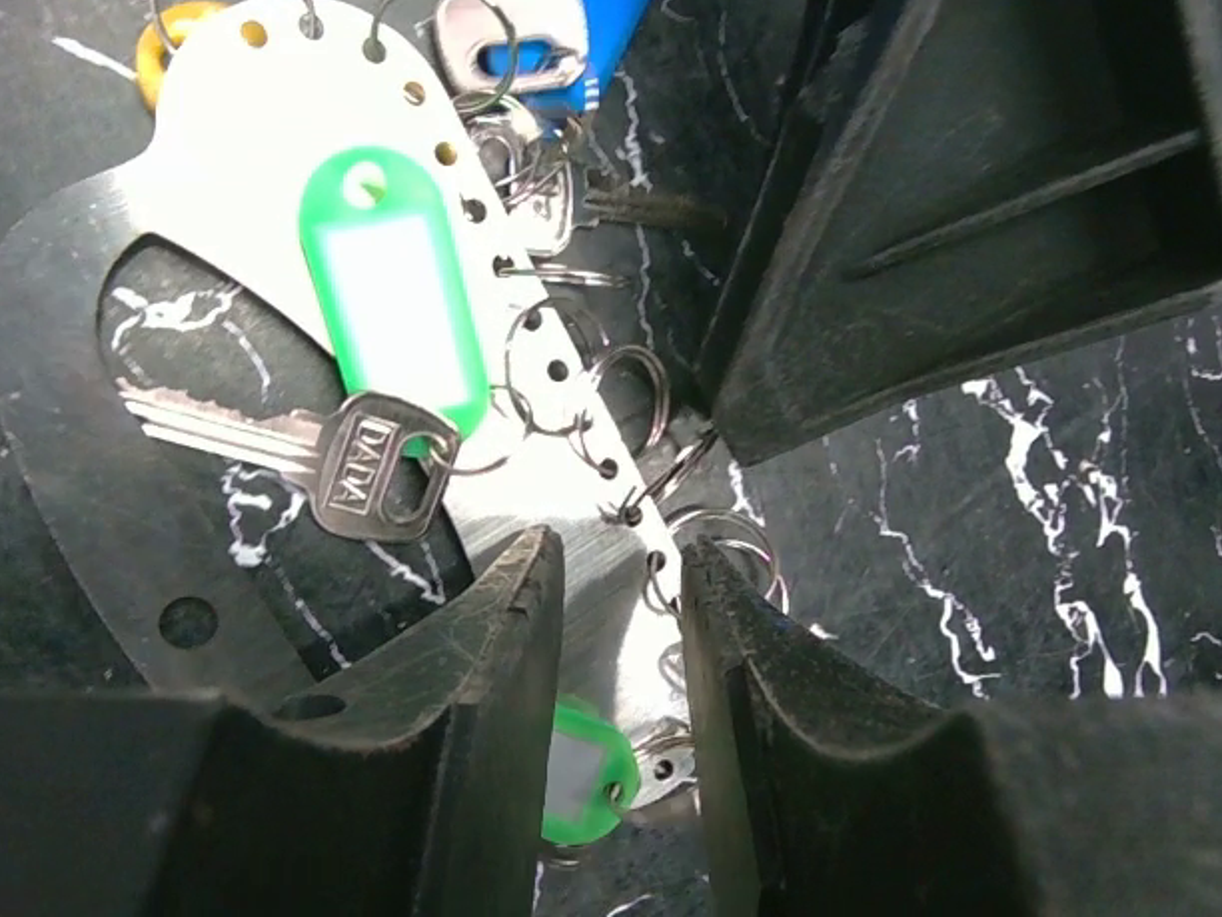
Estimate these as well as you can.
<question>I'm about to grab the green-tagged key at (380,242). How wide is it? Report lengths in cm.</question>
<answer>About 2.2 cm across.</answer>
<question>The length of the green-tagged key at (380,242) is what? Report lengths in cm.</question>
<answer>It's 4.1 cm long.</answer>
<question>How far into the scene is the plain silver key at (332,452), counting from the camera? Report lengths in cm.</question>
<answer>13.4 cm.</answer>
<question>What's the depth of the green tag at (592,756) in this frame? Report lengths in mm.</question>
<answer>About 151 mm from the camera.</answer>
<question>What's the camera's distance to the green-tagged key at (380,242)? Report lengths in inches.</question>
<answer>It's about 5.3 in away.</answer>
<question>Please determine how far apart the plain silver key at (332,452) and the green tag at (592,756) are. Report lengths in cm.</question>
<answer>About 6.9 cm, straight-line.</answer>
